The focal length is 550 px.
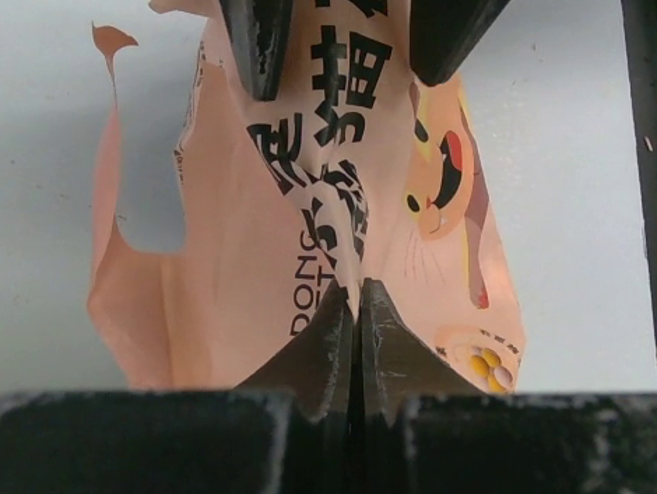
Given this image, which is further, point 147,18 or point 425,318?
point 147,18

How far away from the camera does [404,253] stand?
0.175m

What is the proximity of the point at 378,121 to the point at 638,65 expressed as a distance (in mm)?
258

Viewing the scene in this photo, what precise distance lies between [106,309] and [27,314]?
137mm

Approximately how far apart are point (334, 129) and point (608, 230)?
0.750ft

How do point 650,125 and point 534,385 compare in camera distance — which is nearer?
point 534,385

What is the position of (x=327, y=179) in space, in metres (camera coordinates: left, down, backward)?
(0.000, -0.016, -0.129)

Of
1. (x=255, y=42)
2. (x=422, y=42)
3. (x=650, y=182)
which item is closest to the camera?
(x=255, y=42)

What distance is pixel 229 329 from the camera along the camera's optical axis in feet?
0.569

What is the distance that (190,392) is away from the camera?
3.6cm

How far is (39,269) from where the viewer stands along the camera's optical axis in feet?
0.956

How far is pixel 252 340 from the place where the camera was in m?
0.166

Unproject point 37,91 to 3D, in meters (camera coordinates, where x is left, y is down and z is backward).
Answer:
(0.156, -0.084, -0.298)

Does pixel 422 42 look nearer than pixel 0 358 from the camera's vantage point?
Yes

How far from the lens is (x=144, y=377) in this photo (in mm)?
182

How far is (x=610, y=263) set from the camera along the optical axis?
29.6 cm

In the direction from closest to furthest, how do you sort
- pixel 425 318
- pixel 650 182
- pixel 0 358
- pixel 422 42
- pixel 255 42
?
pixel 255 42
pixel 422 42
pixel 425 318
pixel 0 358
pixel 650 182

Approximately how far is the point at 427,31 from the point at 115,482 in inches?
5.00

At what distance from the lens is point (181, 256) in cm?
19.3

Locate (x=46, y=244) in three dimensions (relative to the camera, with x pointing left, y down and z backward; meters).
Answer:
(0.145, -0.002, -0.292)

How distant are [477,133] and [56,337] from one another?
0.812ft

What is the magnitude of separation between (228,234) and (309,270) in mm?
37

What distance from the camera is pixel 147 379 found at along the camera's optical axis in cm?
18.2
